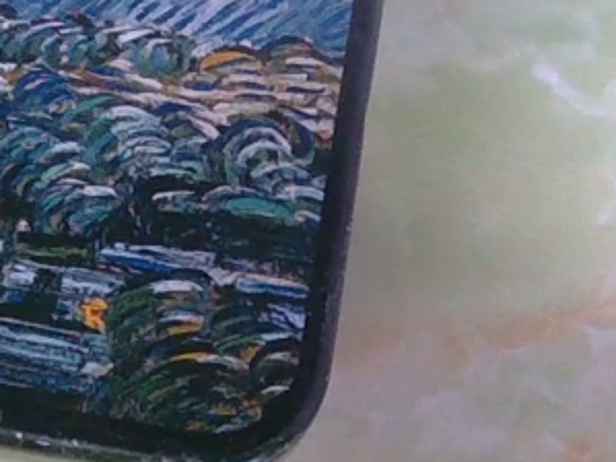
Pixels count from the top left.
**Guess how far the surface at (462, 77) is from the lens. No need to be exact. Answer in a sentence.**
The distance between the lens and the surface at (462, 77) is 0.21 metres.

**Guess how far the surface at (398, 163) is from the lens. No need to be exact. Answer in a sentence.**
The distance between the lens and the surface at (398, 163) is 0.20 metres.

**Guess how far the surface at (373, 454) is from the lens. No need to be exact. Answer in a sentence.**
The distance between the lens and the surface at (373, 454) is 0.17 metres.

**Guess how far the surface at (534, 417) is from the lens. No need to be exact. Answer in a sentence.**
The distance between the lens and the surface at (534, 417) is 0.18 metres.

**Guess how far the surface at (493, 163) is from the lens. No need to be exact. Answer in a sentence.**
The distance between the lens and the surface at (493, 163) is 0.20 metres.

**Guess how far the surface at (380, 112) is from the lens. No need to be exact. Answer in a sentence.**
The distance between the lens and the surface at (380, 112) is 0.20 metres.

